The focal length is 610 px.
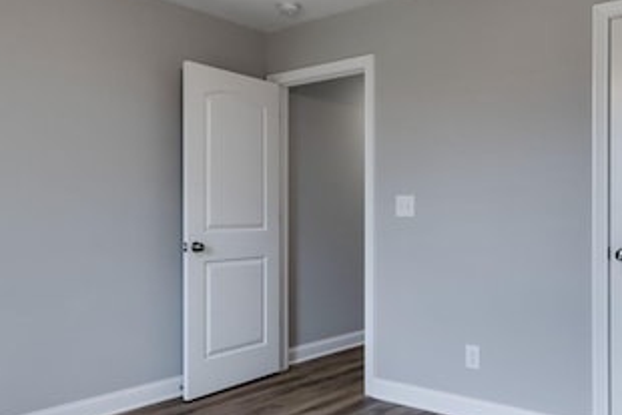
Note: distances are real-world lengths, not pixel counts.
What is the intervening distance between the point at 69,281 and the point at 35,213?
1.28 feet

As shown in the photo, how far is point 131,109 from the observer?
3.49 metres

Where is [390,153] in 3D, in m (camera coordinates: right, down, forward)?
(0.47, -0.32, 3.50)

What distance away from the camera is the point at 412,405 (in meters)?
3.38

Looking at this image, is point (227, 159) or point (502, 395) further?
point (227, 159)

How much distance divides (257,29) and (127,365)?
2312mm

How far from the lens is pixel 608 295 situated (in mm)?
2659

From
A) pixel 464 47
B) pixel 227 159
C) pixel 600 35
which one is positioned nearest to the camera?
pixel 600 35

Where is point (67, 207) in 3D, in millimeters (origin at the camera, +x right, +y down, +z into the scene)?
(-1243, 0, 3220)

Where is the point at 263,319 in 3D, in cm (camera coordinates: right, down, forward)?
(-30, 73, 398)

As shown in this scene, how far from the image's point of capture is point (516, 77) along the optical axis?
2.97m

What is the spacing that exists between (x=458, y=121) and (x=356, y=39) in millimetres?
903

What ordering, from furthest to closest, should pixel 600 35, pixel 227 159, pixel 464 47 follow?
pixel 227 159, pixel 464 47, pixel 600 35

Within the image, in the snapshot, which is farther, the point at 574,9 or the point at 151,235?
the point at 151,235

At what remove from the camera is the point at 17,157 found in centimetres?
304

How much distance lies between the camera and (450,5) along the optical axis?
3238 mm

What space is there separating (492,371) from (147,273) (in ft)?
6.52

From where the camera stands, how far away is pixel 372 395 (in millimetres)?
3559

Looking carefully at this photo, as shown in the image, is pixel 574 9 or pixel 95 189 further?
pixel 95 189

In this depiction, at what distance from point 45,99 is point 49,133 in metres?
0.17

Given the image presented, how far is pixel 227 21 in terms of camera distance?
157 inches

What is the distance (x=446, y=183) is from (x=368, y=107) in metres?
0.71

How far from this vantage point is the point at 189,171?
358 cm
